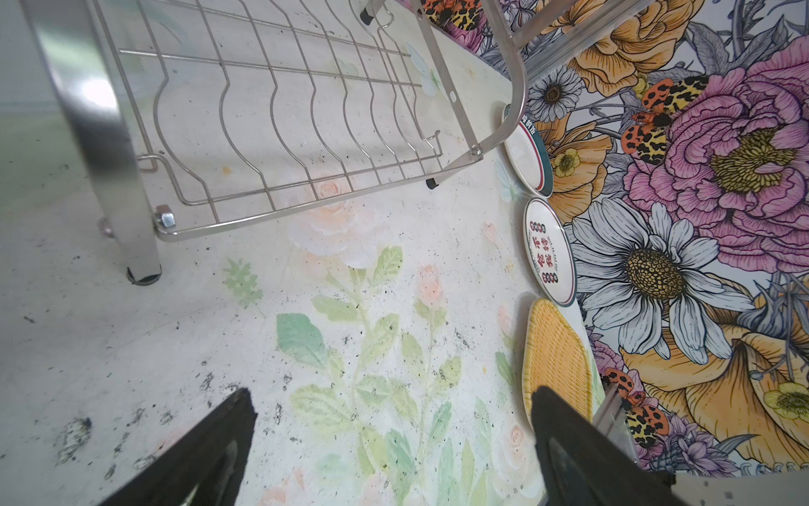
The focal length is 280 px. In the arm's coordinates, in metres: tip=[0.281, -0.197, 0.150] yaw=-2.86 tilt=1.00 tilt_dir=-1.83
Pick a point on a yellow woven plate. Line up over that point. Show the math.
Yellow woven plate: at (554, 362)
Going straight down, the gripper lands at: (268, 376)
Gap right in the picture: about 0.428 m
Gap up in the picture: about -0.002 m
Picture right, in the arm's axes = (cos(yaw), sin(yaw)) = (cos(-2.86), sin(-2.86)) = (-0.961, -0.278)
Picture up, in the arm's axes = (-sin(yaw), cos(yaw)) = (0.278, -0.961)
Move = gap right * picture right + gap up * picture up = 0.428 * (-0.961, -0.278) + (-0.002) * (0.278, -0.961) = (-0.412, -0.117) m
Goal = tip + move = (0.281, -0.197) + (-0.412, -0.117) = (-0.131, -0.314) m
Distance to move = sqrt((-0.412)^2 + (-0.117)^2) = 0.428 m
Lined up already (within 0.02 m)? 0.428 >= 0.02, so no
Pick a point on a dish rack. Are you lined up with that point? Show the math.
Dish rack: at (271, 153)
Going straight down, the gripper lands at: (268, 376)
Gap right in the picture: about -0.020 m
Gap up in the picture: about 0.167 m
Picture right, in the arm's axes = (cos(yaw), sin(yaw)) = (cos(-2.86), sin(-2.86)) = (-0.961, -0.278)
Picture up, in the arm's axes = (-sin(yaw), cos(yaw)) = (0.278, -0.961)
Move = gap right * picture right + gap up * picture up = -0.020 * (-0.961, -0.278) + 0.167 * (0.278, -0.961) = (0.066, -0.155) m
Goal = tip + move = (0.281, -0.197) + (0.066, -0.155) = (0.347, -0.352) m
Distance to move = sqrt(0.066^2 + (-0.155)^2) = 0.168 m
Lined up (within 0.02 m)? 0.168 >= 0.02, so no
